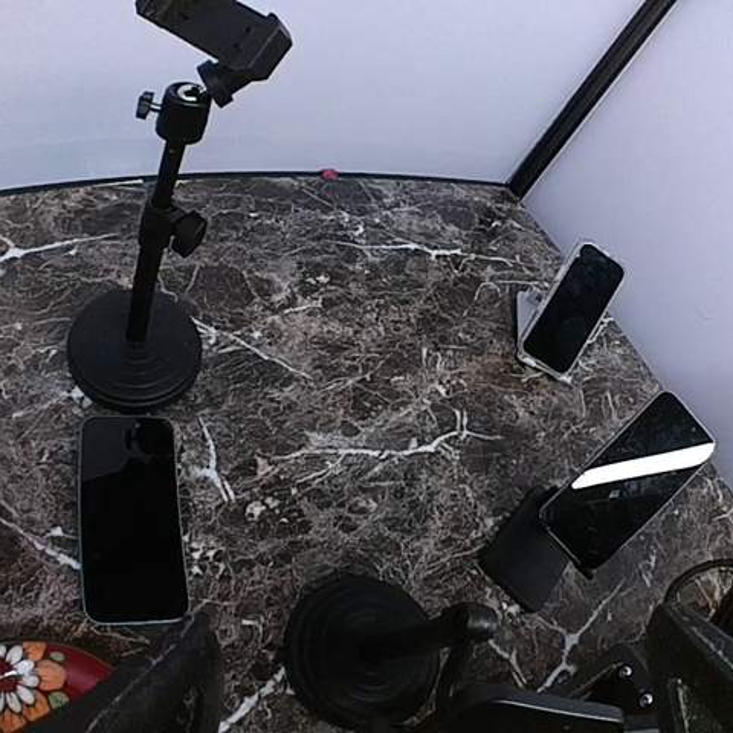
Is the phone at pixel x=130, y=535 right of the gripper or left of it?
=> left
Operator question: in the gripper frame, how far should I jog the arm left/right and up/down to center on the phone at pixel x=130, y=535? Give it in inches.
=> left: 7.7 in; down: 5.1 in
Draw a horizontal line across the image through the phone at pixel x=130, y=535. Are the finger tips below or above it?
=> below
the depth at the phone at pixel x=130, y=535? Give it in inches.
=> about 11.5 in
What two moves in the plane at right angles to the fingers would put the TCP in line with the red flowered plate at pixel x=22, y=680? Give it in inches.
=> left: 9.3 in; down: 6.3 in
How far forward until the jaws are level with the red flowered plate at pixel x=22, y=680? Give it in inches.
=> about 1.8 in
